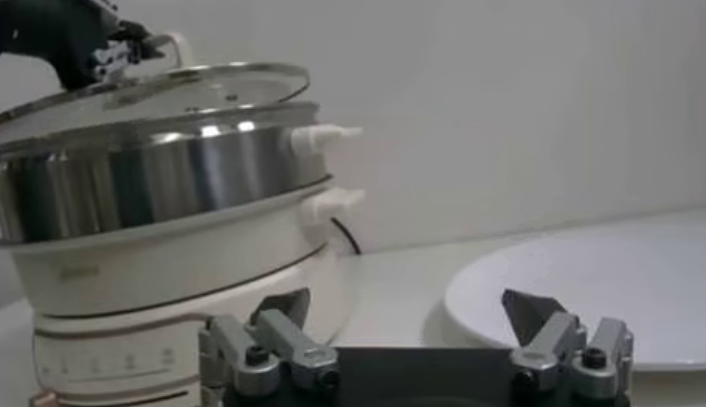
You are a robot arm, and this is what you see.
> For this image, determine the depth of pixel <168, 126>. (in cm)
36.8
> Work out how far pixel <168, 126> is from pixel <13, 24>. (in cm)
11.0
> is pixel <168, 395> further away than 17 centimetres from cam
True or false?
true
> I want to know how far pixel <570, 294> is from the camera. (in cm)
46.7
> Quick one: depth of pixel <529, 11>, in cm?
69.2
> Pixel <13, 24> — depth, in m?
0.334
